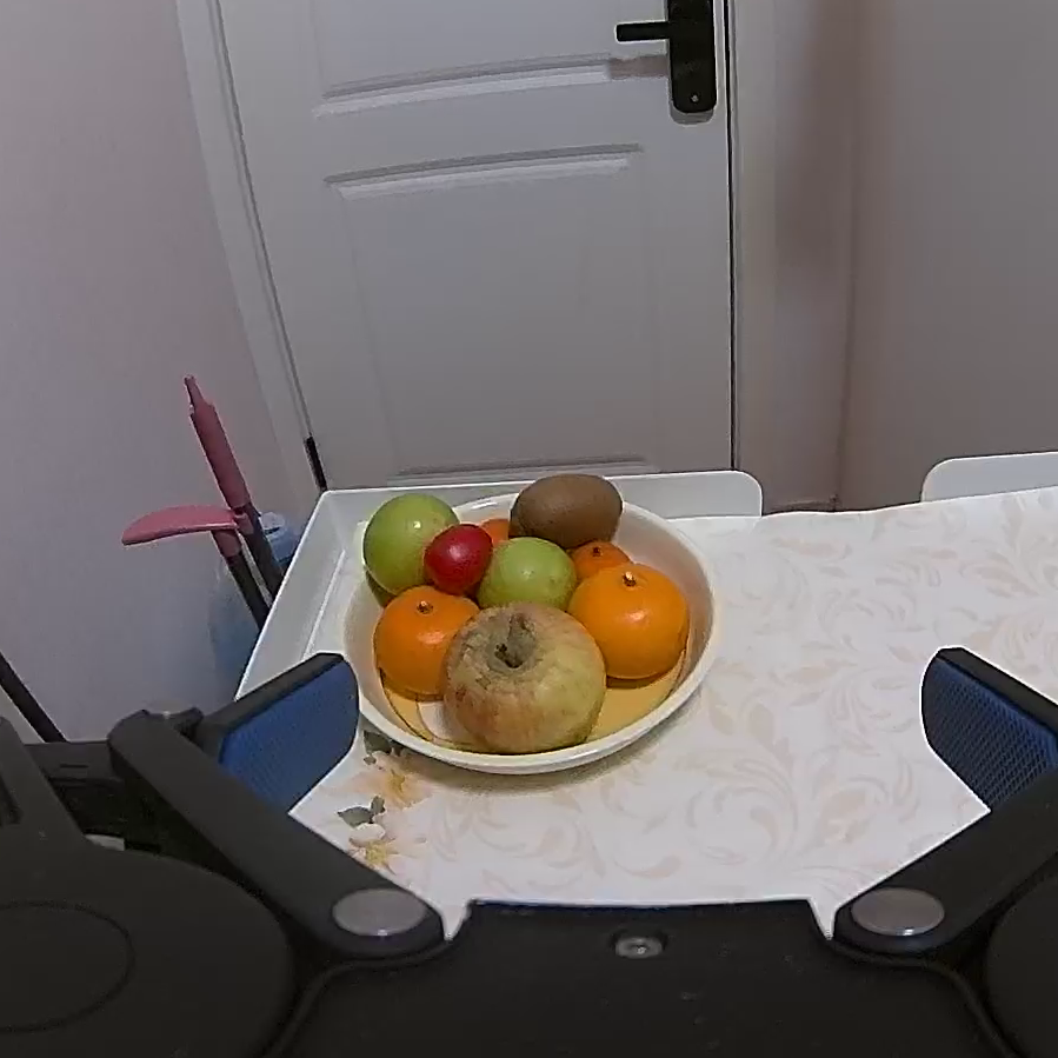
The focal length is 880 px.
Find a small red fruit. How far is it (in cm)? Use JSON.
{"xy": [460, 556], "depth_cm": 42.1}
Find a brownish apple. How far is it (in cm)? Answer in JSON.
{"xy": [525, 679], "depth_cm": 35.8}
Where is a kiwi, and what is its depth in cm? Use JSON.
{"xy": [566, 508], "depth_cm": 46.4}
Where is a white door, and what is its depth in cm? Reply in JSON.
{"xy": [487, 58], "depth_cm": 116.3}
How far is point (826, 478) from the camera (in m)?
1.593
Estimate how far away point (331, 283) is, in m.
1.340
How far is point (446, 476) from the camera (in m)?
1.559
